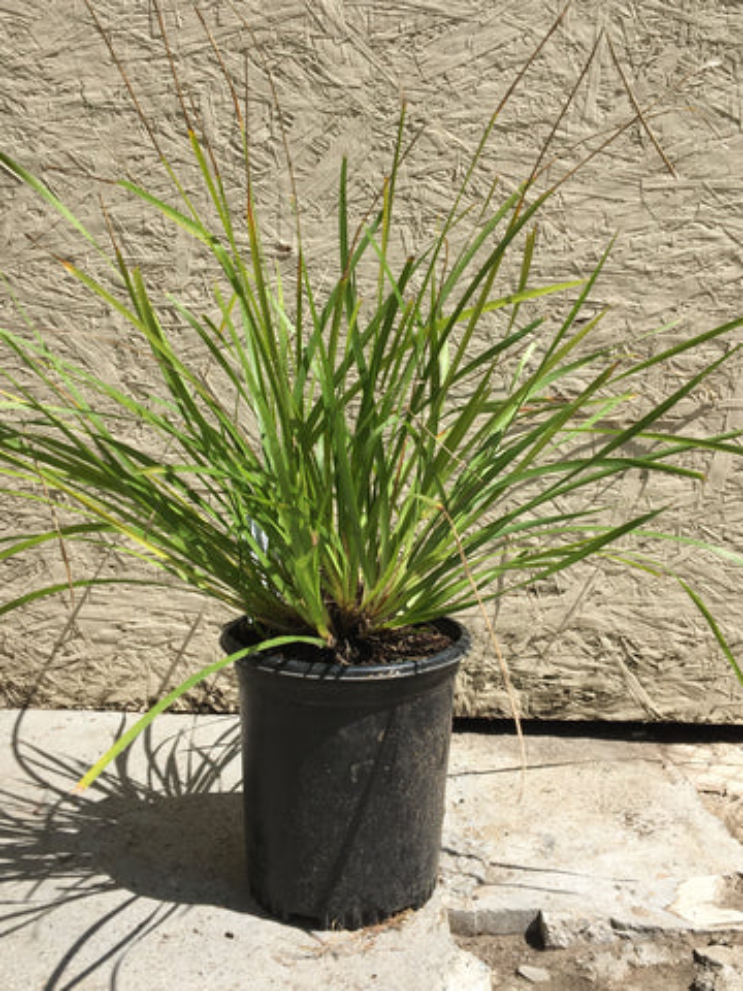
- please estimate depth for the pot rim at pixel (349, 669)
- 42.1in.
- Where along the depth axis is the black plastic nursery pot at pixel (345, 781), counting from the camera?
- 43.1in.
- Is the surface at (135, 804) nearer to the camera than the surface at (341, 769), or the other way round?
- The surface at (341, 769).
